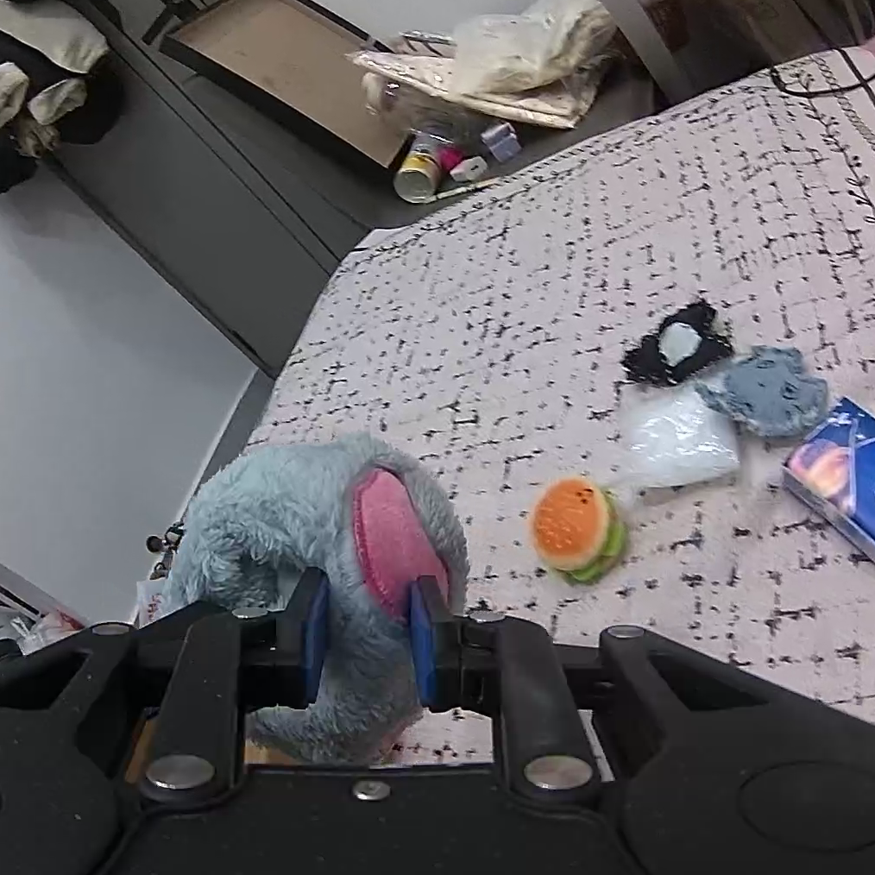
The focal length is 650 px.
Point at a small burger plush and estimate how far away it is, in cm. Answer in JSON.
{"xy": [578, 528], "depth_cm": 31.8}
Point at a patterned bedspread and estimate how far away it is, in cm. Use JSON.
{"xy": [526, 278], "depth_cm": 55.0}
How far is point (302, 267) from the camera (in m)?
1.581
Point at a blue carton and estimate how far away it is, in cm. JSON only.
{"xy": [867, 481], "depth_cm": 21.8}
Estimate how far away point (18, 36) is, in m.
1.000
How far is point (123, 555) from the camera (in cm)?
149.8
